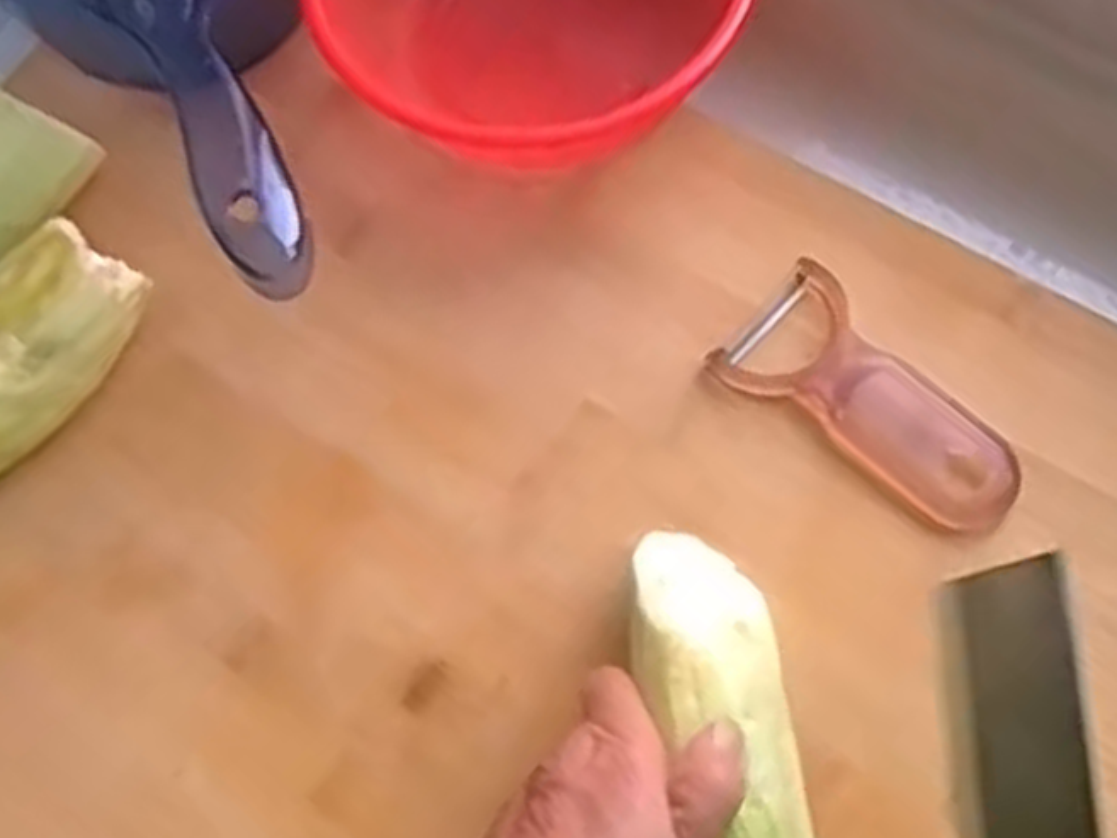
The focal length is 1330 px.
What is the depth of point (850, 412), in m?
0.499
